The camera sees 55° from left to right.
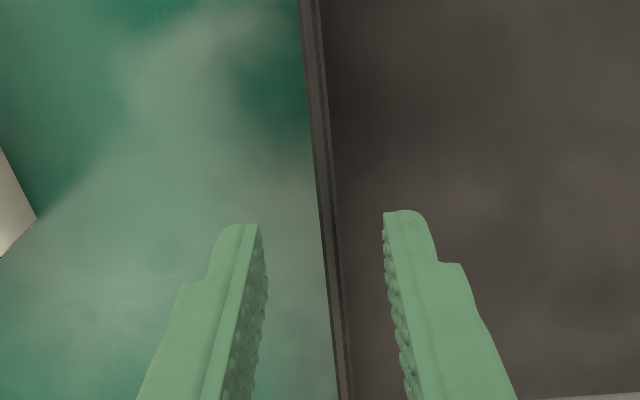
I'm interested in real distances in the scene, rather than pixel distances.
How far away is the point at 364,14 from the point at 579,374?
6.17 inches

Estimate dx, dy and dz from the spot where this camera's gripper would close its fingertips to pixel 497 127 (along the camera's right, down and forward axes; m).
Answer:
(0.055, -0.036, 0.030)

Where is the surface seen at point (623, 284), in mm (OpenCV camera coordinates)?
(107, 30, 215)

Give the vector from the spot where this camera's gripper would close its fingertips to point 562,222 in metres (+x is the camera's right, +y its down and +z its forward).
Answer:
(0.081, -0.006, 0.043)

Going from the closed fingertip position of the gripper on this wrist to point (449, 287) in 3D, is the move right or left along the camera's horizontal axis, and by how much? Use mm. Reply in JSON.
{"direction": "right", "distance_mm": 25}

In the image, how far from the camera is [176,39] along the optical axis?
7.37 inches

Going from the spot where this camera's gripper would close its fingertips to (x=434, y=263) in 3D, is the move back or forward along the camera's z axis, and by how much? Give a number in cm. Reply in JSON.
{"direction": "back", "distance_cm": 3.3}

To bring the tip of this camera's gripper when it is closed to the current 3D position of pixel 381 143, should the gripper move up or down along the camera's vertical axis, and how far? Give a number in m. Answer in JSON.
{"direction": "up", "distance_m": 0.032}

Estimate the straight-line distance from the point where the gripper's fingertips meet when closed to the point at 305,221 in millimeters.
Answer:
49

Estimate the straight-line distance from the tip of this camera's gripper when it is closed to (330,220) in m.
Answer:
0.011

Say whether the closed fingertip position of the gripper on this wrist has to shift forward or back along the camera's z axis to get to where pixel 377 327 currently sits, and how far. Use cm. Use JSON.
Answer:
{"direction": "forward", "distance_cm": 6.1}

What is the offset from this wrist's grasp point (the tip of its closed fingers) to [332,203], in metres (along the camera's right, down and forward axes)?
(0.002, -0.013, -0.009)

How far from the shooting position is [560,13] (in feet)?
0.588

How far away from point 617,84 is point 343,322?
11.1 cm

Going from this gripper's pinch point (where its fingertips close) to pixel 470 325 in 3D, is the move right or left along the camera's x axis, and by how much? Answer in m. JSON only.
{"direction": "right", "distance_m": 0.026}

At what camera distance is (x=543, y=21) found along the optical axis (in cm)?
18.0

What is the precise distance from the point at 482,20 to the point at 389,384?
13.7 centimetres

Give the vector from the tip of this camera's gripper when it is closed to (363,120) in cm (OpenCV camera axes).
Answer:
(1.3, -3.9, 2.9)

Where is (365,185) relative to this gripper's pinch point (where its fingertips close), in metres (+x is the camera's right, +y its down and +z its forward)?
(0.014, -0.018, 0.038)

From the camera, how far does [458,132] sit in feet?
0.636
